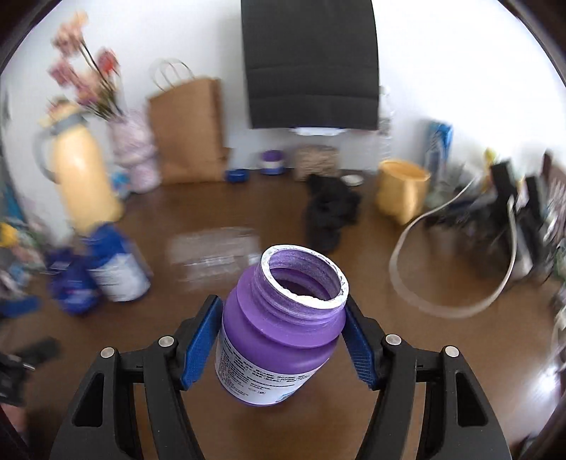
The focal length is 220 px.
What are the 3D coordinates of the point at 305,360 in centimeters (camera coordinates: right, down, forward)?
(1.1, 5.1, 8.2)

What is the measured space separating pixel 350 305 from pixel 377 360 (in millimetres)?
37

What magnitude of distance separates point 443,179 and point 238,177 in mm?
450

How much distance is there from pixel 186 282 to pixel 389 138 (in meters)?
0.488

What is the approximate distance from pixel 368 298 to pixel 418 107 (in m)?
0.480

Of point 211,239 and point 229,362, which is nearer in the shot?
point 229,362

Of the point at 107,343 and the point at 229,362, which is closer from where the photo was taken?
the point at 229,362

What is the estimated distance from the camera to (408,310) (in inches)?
7.71

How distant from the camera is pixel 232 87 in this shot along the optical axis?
0.415 m

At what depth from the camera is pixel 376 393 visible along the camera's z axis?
135 millimetres

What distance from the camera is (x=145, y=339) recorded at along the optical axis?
183mm

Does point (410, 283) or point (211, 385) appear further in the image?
point (410, 283)

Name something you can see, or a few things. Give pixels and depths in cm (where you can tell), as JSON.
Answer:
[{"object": "brown table", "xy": [472, 337]}, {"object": "purple lidless jar", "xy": [279, 329], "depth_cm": 8.2}]

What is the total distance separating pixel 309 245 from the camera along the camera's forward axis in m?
0.283

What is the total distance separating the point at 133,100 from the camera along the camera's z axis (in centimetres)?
41.1

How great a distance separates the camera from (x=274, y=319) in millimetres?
83

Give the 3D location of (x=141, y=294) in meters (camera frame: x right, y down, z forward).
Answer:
(-0.175, 0.069, 0.230)

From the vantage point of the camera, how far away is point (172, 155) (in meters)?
0.484
